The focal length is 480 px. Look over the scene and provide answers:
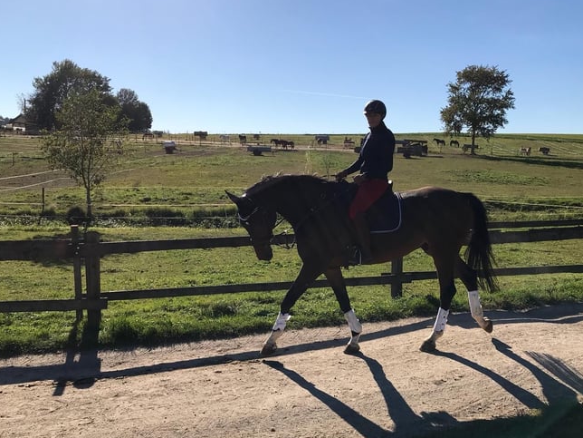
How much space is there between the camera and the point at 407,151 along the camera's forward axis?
58654mm

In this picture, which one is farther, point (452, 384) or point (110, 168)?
point (110, 168)

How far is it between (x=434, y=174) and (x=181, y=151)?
3135 centimetres

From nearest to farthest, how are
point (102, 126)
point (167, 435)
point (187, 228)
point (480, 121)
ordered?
point (167, 435) < point (187, 228) < point (102, 126) < point (480, 121)

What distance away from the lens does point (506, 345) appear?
6.81 meters

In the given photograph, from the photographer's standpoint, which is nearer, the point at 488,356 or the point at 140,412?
the point at 140,412

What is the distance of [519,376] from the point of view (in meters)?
5.72

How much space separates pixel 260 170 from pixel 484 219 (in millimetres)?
34177

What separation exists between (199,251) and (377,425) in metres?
13.8

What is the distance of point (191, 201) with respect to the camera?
25858 millimetres

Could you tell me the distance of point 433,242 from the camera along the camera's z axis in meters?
6.98

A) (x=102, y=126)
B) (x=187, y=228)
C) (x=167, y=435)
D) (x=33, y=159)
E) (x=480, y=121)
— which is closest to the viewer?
(x=167, y=435)

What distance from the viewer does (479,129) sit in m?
67.2

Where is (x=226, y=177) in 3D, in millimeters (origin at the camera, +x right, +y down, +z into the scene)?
(-4966, -3197, 37141)

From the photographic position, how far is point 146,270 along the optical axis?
46.3 ft

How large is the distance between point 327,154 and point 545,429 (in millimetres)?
49813

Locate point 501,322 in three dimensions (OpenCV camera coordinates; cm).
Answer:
(354, 174, 789)

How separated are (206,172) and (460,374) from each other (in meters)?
35.4

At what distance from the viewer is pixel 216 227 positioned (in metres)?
21.4

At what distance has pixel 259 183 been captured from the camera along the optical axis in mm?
6635

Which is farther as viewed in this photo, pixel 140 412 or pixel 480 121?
pixel 480 121

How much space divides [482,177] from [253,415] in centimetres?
4094

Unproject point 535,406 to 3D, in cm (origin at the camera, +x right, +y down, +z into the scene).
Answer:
(260, 200, 497)
